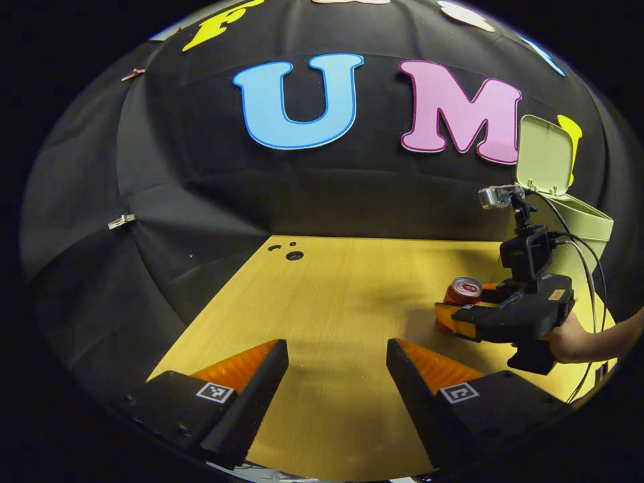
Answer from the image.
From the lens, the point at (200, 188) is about 62.1 centimetres away.
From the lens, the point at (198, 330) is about 36.7 centimetres away.
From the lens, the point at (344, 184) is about 56.1 centimetres away.
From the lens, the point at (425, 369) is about 9.8 centimetres away.
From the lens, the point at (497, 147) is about 37.5 centimetres away.
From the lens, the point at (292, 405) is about 22.7 centimetres away.
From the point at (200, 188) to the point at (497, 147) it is 90.8 centimetres.
